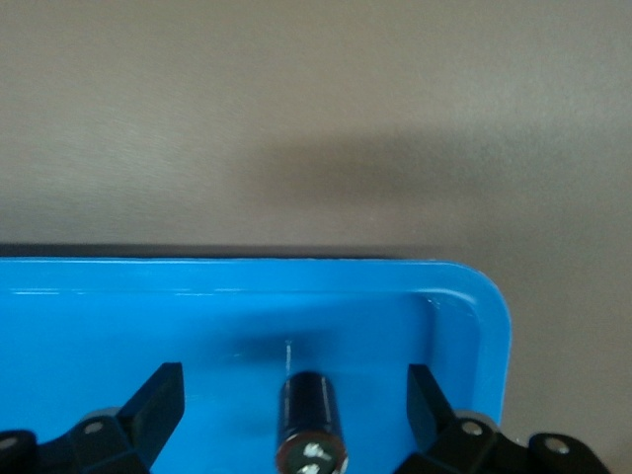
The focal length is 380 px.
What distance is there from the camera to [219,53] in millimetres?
168

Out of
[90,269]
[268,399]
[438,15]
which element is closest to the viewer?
[90,269]

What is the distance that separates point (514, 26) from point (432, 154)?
0.226 ft

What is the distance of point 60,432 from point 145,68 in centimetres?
18.4

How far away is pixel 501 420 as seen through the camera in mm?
214

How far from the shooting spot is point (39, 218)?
6.89 inches

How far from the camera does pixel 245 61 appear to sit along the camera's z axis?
0.170 metres

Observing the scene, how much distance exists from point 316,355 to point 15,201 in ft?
0.521

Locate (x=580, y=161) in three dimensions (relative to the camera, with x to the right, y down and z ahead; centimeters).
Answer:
(13.0, -4.0, 18.9)

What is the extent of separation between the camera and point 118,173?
174mm

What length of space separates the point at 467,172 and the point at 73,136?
184 mm

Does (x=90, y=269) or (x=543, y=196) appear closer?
(x=90, y=269)

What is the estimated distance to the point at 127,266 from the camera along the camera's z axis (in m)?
0.151

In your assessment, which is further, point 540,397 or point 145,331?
point 540,397

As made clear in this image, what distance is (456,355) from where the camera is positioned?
18.6cm

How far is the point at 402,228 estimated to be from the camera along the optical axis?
0.619ft

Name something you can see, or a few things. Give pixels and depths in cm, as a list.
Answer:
- capacitor (311, 420): 15.7 cm
- blue tray (118, 326): 18.5 cm

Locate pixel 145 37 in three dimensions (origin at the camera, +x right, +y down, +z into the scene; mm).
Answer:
(-75, -89, 165)
